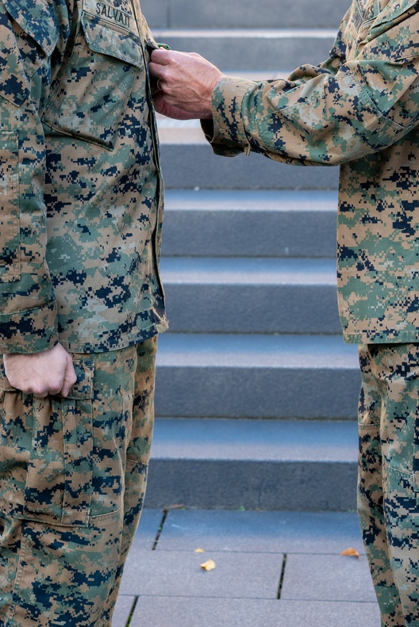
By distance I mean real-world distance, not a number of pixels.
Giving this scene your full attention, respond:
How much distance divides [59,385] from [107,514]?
300 mm

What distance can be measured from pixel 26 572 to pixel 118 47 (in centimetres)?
101

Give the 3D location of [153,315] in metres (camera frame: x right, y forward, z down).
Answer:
(-0.11, 2.57, 0.00)

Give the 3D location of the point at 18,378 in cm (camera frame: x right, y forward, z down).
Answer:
(-35, 238, 12)

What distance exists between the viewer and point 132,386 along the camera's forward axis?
254 cm

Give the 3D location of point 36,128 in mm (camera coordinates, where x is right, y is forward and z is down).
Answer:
(-301, 2262, -321)

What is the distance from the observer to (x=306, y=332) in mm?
4631

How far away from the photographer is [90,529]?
2502mm

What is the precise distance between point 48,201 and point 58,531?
627 millimetres

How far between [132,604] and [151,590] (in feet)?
0.29

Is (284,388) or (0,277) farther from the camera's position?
(284,388)

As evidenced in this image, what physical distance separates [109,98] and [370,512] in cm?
101

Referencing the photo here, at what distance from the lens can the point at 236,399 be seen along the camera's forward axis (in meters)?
4.37

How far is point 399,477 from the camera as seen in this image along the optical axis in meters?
2.49

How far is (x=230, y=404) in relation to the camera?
438cm

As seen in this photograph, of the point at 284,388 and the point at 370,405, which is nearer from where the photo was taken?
the point at 370,405

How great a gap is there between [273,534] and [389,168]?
5.77 ft

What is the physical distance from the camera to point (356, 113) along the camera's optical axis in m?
2.31

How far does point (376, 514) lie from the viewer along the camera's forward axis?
2.71 metres

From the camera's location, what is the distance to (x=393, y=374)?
97.5 inches
